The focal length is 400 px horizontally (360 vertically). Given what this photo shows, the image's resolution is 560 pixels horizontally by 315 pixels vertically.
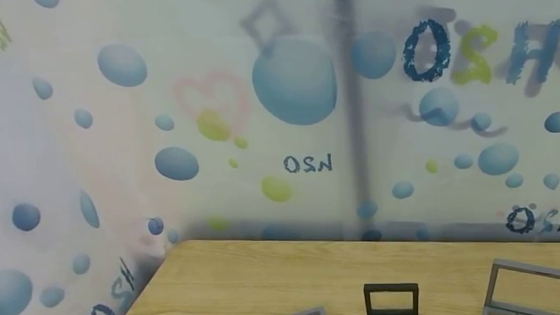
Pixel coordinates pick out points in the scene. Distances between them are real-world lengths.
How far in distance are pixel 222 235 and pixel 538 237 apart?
0.573 meters

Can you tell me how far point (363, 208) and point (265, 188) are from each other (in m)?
0.171

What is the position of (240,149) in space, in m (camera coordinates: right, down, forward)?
(-0.060, -0.011, 0.665)

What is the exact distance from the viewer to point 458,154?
58.3 centimetres

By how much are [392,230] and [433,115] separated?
0.781 ft

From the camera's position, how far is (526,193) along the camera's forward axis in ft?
1.918

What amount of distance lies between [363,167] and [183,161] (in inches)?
11.45

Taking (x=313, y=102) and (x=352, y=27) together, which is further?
(x=313, y=102)

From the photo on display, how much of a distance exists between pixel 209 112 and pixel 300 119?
0.140 metres

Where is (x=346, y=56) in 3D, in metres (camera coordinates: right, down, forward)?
(0.089, -0.145, 0.546)

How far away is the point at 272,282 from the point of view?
608 millimetres

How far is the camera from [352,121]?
59.4cm

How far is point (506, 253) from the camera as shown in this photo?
0.572 m

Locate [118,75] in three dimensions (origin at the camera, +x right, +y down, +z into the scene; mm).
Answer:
(-216, -120, 629)

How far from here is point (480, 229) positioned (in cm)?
63.9

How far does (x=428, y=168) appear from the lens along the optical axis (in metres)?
0.616

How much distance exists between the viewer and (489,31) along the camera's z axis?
49.0 cm

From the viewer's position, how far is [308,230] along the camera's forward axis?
0.730 meters

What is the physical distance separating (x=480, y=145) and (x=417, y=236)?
0.715 ft
